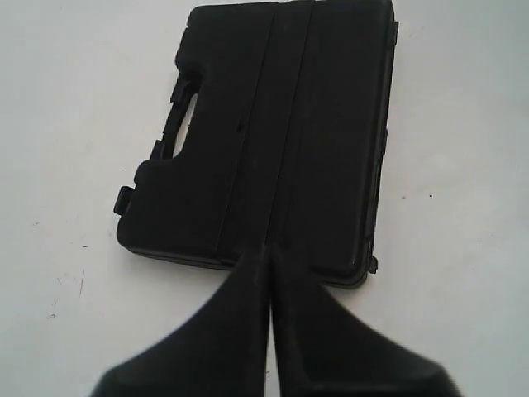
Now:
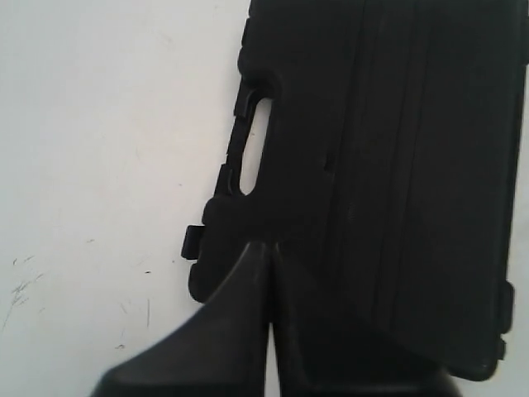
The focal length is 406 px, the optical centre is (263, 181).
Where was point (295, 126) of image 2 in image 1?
[217, 102]
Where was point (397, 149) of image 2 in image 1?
[295, 113]
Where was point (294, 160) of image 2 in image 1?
[215, 127]
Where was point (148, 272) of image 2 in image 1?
[85, 246]
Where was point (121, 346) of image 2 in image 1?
[53, 315]
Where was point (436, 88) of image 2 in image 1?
[324, 70]
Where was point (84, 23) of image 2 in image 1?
[54, 47]
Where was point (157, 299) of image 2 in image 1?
[92, 269]
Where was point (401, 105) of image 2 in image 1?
[298, 82]
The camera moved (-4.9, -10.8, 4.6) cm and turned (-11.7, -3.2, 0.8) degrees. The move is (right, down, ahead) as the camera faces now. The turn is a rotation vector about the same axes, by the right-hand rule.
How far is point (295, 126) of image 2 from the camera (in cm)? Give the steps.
Same point in image 1: (217, 102)
Lens distortion: small
With the camera's turn undone = (217, 102) rotated by (11.7, 3.2, -0.8) degrees = (236, 12)
Shift in y = 12 - 126 = -114 px
Pixels from centre = 12 - 181 = -169 px
Depth = (focal length * move down - pixels from centre * move ahead) / shift = (406 * (-10.8) - (-169) * 4.6) / (-114) = (-4384.8 - (-777.4)) / (-114) = -3607.4 / (-114) = 31.6 cm
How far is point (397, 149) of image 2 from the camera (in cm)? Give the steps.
Same point in image 1: (295, 113)
Lens distortion: small
With the camera's turn undone = (295, 113) rotated by (11.7, 3.2, -0.8) degrees = (319, 22)
Shift in y = 22 - 149 = -127 px
Pixels from centre = 22 - 181 = -159 px
Depth = (focal length * move down - pixels from centre * move ahead) / shift = (406 * (-10.8) - (-159) * 4.6) / (-127) = (-4384.8 - (-731.4)) / (-127) = -3653.4 / (-127) = 28.8 cm
